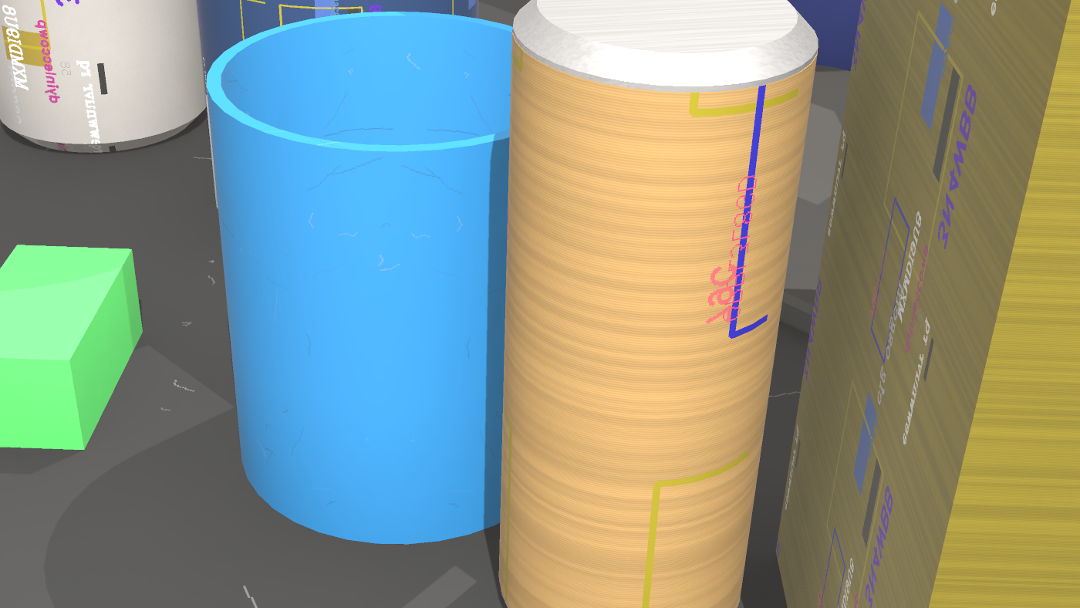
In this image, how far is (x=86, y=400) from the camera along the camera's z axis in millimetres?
347

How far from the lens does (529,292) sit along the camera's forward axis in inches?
9.97

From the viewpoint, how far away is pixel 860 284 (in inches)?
9.79

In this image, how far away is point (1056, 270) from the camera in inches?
6.80

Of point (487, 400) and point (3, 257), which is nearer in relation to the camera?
point (487, 400)

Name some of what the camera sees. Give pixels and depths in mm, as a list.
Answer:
- block (63, 341): 341 mm

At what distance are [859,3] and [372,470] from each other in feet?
1.120

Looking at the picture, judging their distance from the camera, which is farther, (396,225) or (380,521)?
(380,521)

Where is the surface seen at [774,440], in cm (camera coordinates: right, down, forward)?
(6.1, 3.5, 36.0)

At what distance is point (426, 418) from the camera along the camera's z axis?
304 mm

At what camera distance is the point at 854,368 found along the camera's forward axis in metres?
0.251

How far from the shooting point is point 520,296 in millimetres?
257

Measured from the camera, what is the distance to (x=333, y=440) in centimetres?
30.8

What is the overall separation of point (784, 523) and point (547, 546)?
65 millimetres

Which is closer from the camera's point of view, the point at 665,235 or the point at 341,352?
the point at 665,235

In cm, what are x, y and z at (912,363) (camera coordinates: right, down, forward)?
(5.7, 0.9, 21.4)

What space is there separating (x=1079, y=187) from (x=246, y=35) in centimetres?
29.1

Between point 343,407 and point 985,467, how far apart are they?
154mm
